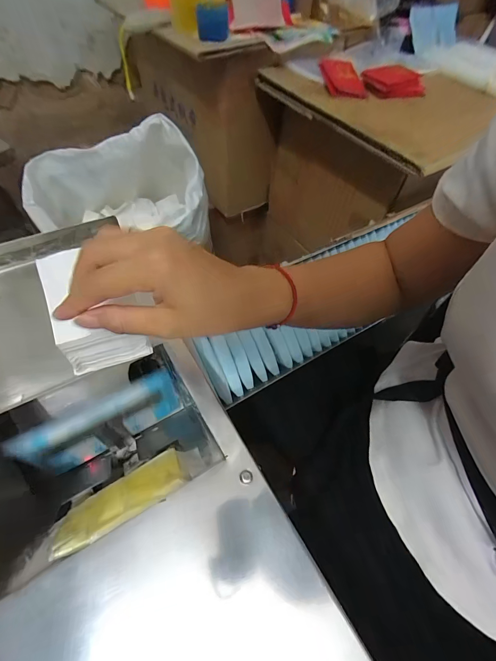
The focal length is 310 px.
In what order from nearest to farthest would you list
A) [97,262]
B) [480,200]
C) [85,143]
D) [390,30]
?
[97,262] < [480,200] < [390,30] < [85,143]

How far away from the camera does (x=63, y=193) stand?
76.2 centimetres

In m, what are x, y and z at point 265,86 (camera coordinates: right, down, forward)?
(0.039, -0.545, 0.700)

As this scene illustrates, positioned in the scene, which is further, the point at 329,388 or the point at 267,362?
the point at 329,388

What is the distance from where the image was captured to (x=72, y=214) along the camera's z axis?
827 millimetres

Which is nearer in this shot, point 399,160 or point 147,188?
point 399,160

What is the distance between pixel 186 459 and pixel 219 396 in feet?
0.33

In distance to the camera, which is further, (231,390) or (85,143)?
(85,143)

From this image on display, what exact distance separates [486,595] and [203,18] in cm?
89.9

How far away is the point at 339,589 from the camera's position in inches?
14.17

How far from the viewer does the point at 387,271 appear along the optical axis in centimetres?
31.5

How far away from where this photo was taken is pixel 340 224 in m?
0.80

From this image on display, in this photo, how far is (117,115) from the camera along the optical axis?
130.3cm

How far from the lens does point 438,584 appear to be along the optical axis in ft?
0.90

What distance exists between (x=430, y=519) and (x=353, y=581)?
0.468 feet

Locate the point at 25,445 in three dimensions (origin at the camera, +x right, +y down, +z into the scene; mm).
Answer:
(-205, 105, 288)

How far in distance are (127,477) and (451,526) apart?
0.954 ft

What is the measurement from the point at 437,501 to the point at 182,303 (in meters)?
0.29

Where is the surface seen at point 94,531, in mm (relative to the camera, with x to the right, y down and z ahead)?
(-109, 144, 224)

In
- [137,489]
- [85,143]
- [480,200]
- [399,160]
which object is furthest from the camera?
[85,143]

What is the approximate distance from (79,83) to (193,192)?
949mm

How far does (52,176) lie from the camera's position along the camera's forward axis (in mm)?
718

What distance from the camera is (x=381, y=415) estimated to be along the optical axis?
1.106 feet
